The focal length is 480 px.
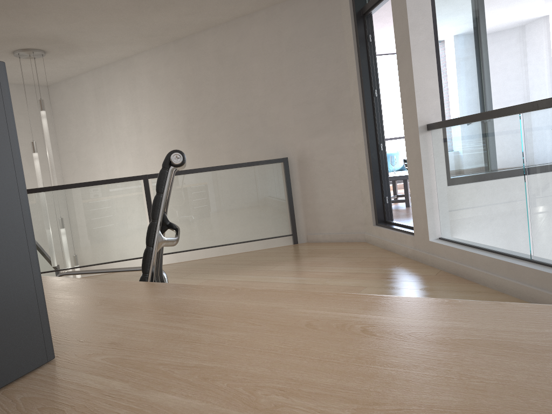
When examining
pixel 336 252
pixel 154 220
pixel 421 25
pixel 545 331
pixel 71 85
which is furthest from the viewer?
pixel 71 85

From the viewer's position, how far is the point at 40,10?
183 inches

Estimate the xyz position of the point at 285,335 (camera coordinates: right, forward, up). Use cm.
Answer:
(1, 52, -14)

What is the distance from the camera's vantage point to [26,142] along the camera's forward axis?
7635mm

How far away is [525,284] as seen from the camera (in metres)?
2.69

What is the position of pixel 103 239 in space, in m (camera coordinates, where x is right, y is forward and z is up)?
(-1.85, 5.14, -0.34)

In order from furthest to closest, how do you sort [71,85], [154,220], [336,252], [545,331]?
[71,85]
[336,252]
[154,220]
[545,331]

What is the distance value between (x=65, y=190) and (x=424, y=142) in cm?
364

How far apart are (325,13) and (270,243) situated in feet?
8.75

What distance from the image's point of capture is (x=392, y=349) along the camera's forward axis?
45 cm

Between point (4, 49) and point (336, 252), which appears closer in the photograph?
point (336, 252)

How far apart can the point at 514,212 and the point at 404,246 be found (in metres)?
1.40

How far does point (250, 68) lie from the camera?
5.64 m

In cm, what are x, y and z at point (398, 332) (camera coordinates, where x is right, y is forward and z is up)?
(13, 49, -13)

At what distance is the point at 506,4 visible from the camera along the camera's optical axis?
3.91 metres

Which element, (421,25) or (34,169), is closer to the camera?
(421,25)

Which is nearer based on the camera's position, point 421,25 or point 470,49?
point 421,25

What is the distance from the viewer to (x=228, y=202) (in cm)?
536

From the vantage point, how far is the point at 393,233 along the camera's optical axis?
14.4 feet

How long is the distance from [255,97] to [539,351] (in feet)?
17.9

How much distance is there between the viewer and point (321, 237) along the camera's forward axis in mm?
5410

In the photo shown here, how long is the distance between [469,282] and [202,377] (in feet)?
10.1

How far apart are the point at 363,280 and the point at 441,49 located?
1946 millimetres
